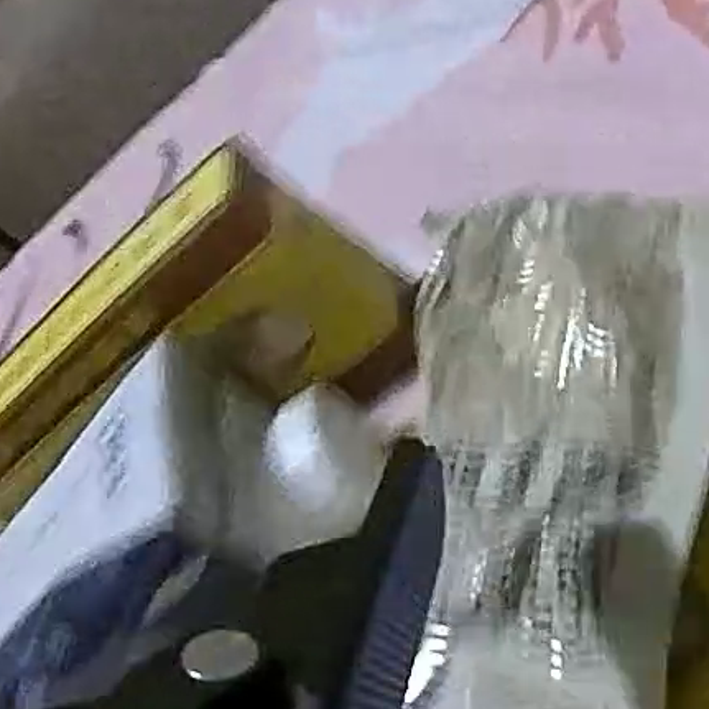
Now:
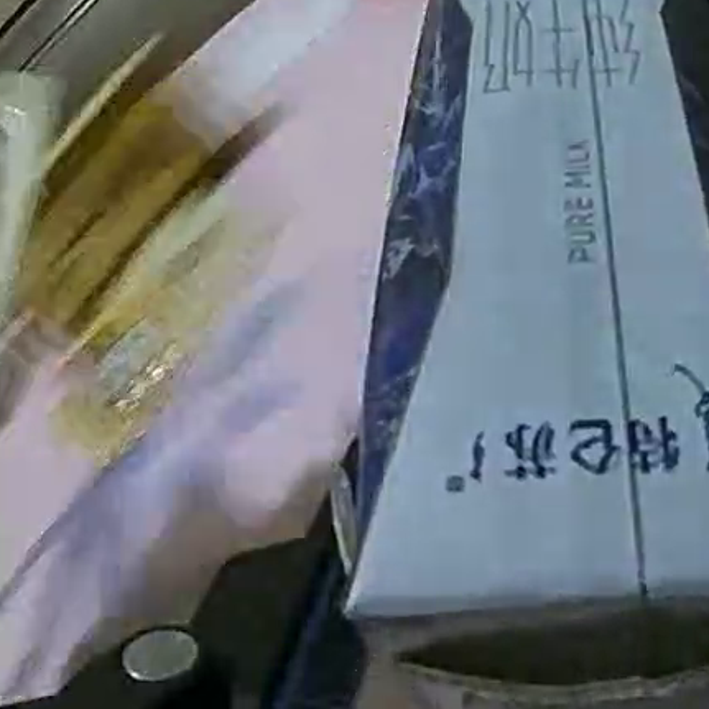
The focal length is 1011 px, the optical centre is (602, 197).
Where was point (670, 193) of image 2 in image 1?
out of view
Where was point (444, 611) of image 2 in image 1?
moved
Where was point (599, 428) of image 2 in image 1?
out of view
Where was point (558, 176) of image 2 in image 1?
out of view
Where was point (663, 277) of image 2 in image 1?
out of view
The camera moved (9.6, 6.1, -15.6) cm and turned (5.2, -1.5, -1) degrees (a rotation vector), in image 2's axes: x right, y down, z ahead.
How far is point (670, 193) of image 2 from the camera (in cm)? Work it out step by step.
Same point in image 1: out of view, so can't triangulate
Depth: about 11.9 cm
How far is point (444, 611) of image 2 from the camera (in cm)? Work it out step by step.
Same point in image 1: it moved, so can't triangulate
Depth: about 8.4 cm
